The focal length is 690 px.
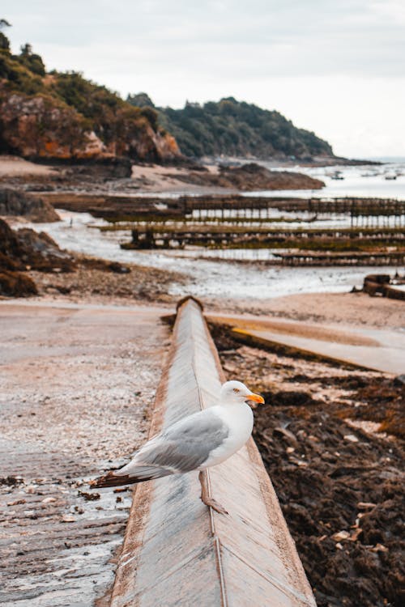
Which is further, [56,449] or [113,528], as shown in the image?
[56,449]

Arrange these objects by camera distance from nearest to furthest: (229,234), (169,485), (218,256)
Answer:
(169,485) < (218,256) < (229,234)

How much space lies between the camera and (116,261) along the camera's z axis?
94.3 feet

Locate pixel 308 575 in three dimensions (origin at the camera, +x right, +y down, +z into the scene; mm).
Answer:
(746, 1918, 4902)

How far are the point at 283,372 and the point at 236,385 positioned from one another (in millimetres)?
7347

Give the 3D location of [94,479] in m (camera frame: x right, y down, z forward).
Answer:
(-0.86, 1.40, 5.52)

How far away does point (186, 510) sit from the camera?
4.05m

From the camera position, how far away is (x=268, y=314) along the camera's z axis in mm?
18344

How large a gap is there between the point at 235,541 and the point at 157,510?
0.87 m

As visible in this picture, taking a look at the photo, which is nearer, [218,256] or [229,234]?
[218,256]

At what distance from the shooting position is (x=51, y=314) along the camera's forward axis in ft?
43.7

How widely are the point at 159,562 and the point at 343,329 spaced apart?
12628 millimetres

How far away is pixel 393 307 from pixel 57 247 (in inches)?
495

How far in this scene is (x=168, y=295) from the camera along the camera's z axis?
20.1 metres

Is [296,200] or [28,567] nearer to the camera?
[28,567]

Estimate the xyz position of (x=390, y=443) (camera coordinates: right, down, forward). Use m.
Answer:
(2.13, 1.59, 7.84)

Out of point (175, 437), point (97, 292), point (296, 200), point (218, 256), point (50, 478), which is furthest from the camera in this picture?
point (296, 200)

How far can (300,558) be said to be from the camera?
5062 mm

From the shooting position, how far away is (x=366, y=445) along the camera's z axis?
7.69 meters

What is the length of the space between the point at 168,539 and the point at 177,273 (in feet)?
72.4

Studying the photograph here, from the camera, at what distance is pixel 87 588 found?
3.93 m

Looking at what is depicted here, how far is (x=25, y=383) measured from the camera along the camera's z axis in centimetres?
840

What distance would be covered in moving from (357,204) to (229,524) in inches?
2576
